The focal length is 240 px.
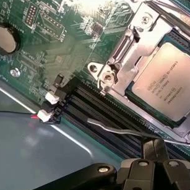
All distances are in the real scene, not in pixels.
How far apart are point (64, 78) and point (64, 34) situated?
35 millimetres

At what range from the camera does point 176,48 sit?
0.423 feet

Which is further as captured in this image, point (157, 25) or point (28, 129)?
point (28, 129)

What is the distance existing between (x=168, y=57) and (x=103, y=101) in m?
0.061

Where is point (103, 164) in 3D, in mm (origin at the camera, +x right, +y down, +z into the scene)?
(4, 31, 110)

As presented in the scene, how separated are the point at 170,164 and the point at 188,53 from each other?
0.060 meters

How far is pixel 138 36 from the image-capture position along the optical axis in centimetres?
13.8

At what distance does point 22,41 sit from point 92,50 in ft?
0.181

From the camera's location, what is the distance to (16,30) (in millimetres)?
180

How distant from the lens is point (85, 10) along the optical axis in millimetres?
150

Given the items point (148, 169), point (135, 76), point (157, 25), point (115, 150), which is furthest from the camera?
point (115, 150)

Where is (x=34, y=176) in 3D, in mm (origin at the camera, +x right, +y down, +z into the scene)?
(-39, 54, 173)

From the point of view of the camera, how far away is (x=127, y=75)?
0.497 feet

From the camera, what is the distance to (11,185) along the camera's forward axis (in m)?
0.164

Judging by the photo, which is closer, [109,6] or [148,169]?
[148,169]

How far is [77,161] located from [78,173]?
3.59 inches

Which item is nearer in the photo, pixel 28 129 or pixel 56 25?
pixel 56 25

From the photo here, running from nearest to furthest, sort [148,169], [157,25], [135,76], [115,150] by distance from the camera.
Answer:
[148,169] → [157,25] → [135,76] → [115,150]

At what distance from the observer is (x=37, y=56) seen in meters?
0.185

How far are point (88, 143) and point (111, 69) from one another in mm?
73

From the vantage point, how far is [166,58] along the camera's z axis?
0.134 metres

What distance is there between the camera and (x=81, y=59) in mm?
169

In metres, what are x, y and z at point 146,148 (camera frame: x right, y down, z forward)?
(0.029, 0.031, 0.137)
